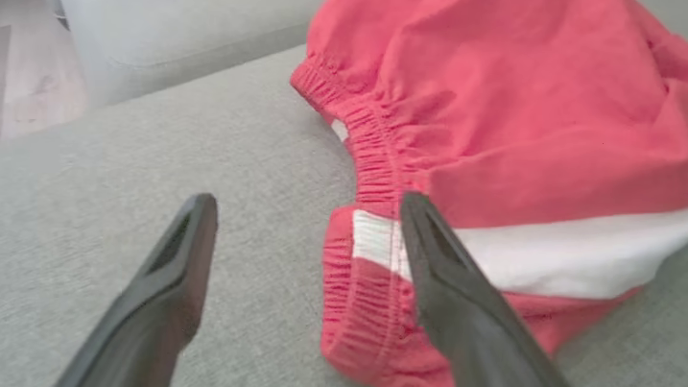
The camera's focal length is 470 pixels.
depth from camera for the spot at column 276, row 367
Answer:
Roughly 16.0cm.
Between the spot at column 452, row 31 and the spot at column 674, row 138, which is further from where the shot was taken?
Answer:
The spot at column 452, row 31 is more distant.
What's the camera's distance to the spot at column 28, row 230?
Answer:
The camera is 22.0cm from the spot at column 28, row 230.
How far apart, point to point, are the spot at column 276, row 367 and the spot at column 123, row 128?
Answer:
Roughly 21.8cm in a straight line.
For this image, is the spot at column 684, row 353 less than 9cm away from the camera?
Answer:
no
